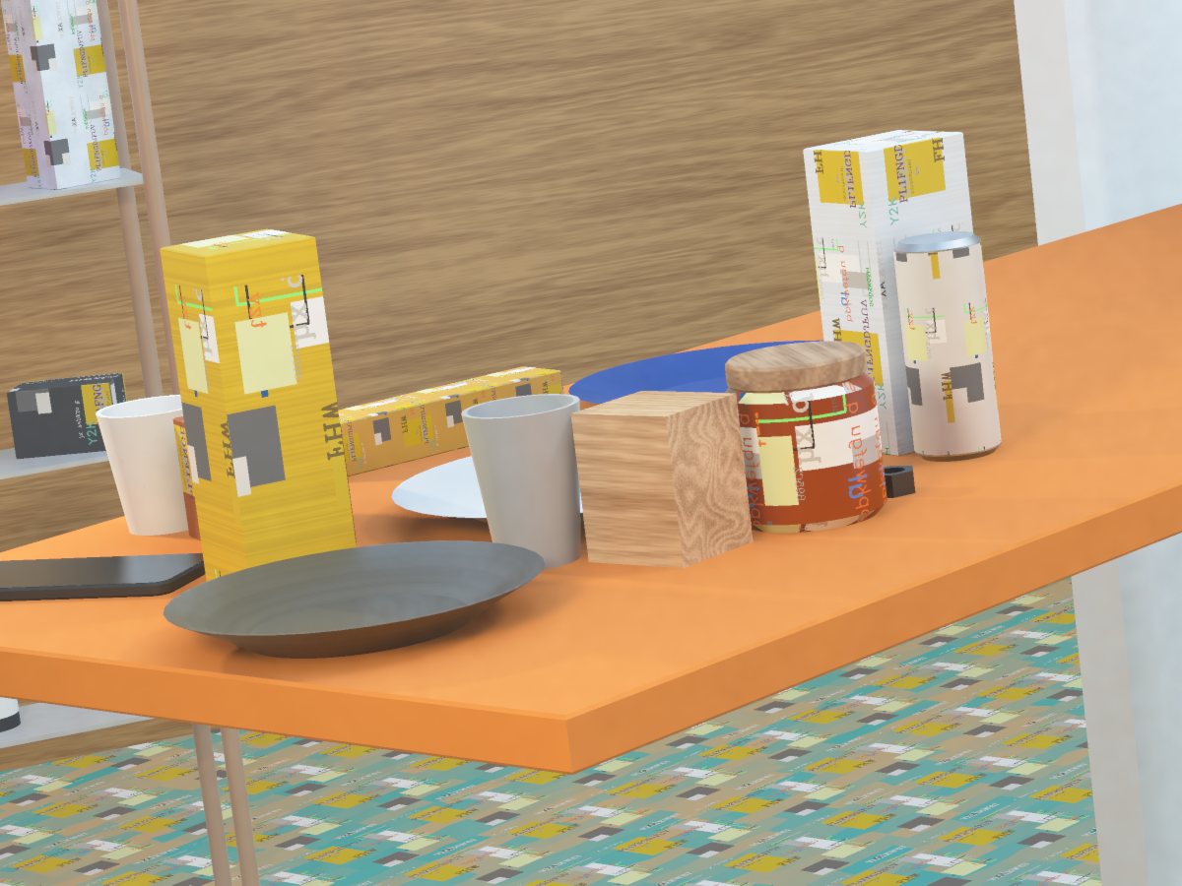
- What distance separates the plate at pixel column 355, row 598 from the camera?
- Roughly 7.2 feet.
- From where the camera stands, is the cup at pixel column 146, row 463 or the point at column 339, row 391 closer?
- The cup at pixel column 146, row 463.
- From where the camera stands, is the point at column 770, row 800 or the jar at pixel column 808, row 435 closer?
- The jar at pixel column 808, row 435.
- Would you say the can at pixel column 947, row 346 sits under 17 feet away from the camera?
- Yes.
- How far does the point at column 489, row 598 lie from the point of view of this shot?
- Roughly 6.8 feet.
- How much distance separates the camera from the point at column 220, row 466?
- Roughly 7.3 feet.
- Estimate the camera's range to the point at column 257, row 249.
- Roughly 7.2 feet.
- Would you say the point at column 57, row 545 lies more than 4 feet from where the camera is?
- Yes.
